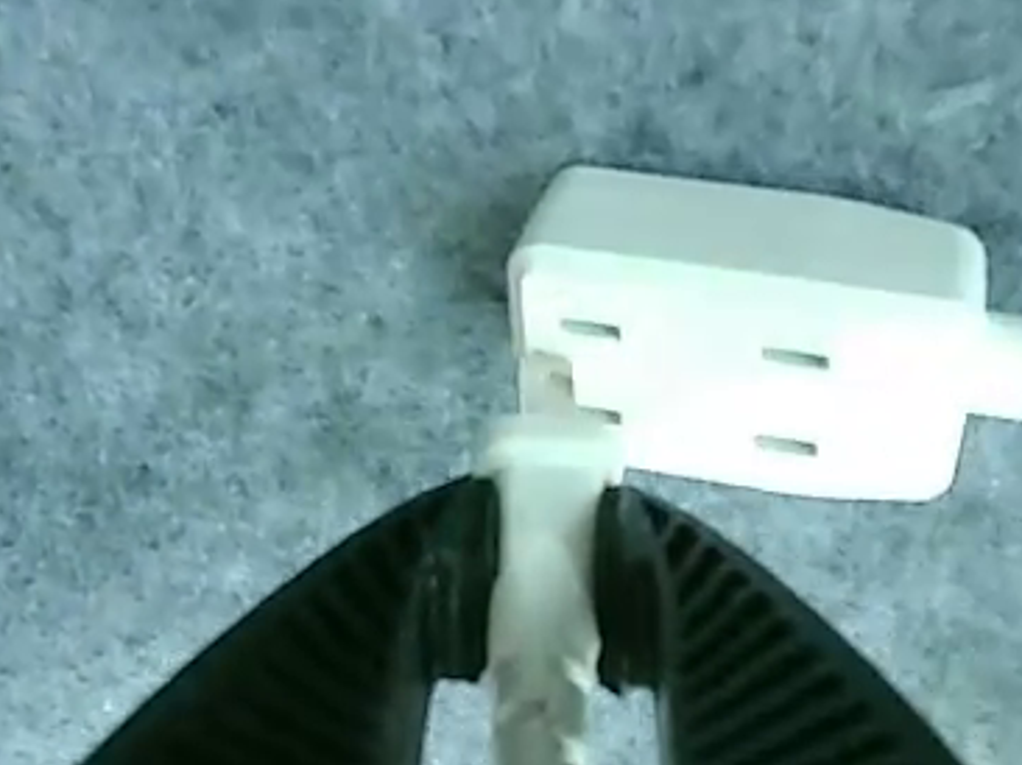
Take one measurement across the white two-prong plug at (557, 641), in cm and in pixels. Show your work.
Physical size ≈ 1.1 cm
Edge pixels: (486, 636), (598, 645)
Size in the image = √((598 − 486)² + (645 − 636)²) = 112 px
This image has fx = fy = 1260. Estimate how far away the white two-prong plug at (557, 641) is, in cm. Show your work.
Distance from the camera = focal length × physical size / size in the image = 1260 × 1.1 / 112 = 12.4 cm
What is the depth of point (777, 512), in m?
0.165
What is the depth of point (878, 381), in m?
0.131
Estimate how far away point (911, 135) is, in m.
0.139
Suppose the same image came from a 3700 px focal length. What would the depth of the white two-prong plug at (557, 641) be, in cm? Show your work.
Distance from the camera = focal length × physical size / size in the image = 3700 × 1.1 / 112 = 36.3 cm
